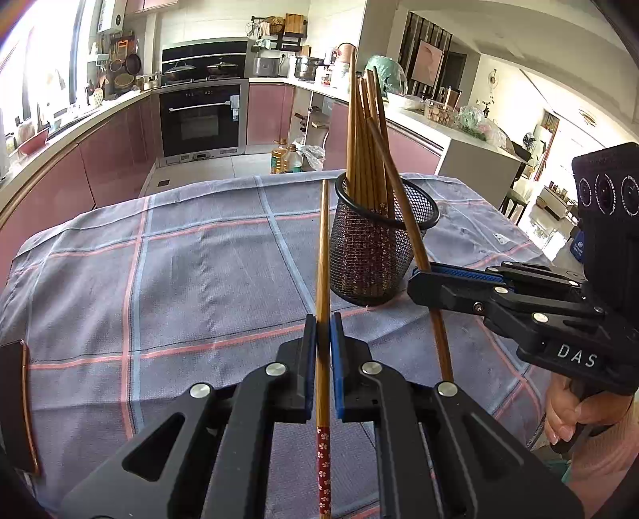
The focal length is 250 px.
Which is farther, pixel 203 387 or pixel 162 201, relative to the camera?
pixel 162 201

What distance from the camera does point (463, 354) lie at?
0.641 feet

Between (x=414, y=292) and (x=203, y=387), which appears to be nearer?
(x=203, y=387)

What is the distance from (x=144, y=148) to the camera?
5.025 feet

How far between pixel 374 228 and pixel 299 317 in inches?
3.87

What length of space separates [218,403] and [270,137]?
2.55 m

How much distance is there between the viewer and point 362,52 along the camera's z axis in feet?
4.29

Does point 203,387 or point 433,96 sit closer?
point 203,387

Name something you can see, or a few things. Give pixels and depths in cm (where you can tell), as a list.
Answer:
- dark phone (14,403)
- oven (200,120): 180.5 cm
- black mesh holder (380,248)
- wooden chopstick (324,256): 15.2 cm

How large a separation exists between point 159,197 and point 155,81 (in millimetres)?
2494

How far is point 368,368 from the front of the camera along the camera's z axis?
0.08 m

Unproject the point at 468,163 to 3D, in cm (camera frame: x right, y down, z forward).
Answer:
(49.8, -32.2, 68.3)

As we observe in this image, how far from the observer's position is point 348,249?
0.20m

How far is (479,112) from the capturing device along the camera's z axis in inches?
32.58

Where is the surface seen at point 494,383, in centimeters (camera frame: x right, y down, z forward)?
(16.8, 12.2, 17.2)

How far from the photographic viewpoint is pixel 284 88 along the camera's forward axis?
6.194 ft

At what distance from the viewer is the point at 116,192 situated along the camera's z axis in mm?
993

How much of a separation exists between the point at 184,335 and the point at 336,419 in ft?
0.44
